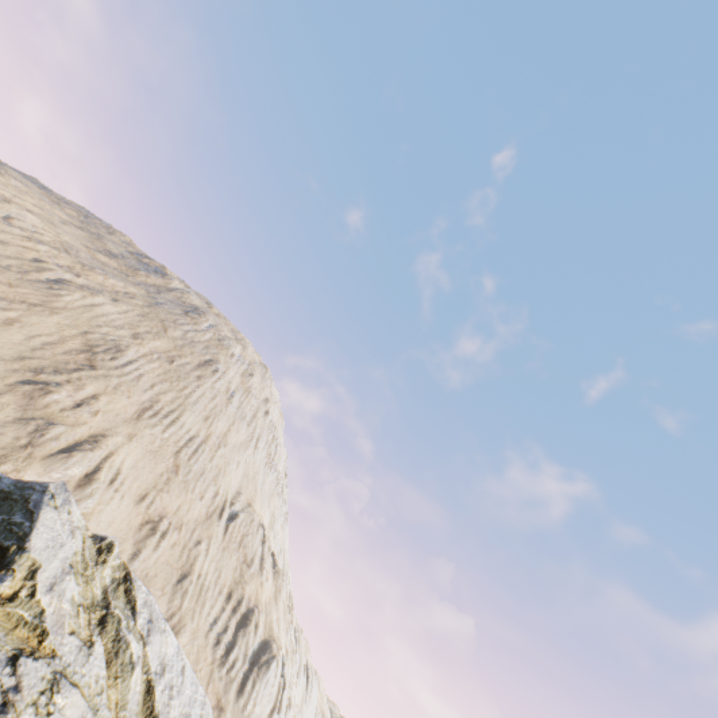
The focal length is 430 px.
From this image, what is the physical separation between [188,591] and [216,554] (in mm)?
7693

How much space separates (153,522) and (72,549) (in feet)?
84.6

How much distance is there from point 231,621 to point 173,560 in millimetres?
7805

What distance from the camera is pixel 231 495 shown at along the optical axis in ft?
178

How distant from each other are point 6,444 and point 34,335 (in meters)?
12.6

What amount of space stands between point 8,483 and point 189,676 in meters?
9.28

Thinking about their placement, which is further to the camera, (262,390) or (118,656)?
(262,390)

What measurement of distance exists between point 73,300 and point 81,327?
10.2ft

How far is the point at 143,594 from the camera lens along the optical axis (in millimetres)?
16033

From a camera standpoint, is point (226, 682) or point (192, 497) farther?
point (192, 497)

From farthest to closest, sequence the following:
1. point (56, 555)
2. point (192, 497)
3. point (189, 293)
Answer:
point (189, 293) > point (192, 497) > point (56, 555)

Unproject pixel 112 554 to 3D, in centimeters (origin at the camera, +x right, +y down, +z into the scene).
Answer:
(-875, 693, 1586)

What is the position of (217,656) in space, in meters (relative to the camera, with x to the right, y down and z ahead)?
(-11.36, 23.92, 35.39)

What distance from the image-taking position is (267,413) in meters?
77.6

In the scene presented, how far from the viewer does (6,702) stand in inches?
391

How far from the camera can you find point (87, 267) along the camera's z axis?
52.7 metres

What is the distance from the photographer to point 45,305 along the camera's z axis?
40579 mm

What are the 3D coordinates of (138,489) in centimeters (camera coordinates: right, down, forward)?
(-1894, 1119, 3818)

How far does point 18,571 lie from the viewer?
40.3 feet

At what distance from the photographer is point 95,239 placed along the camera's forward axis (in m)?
67.7

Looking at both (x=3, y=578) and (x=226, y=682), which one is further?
(x=226, y=682)

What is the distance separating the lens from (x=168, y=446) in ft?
149

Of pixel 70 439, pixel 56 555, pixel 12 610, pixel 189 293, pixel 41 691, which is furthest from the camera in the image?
pixel 189 293
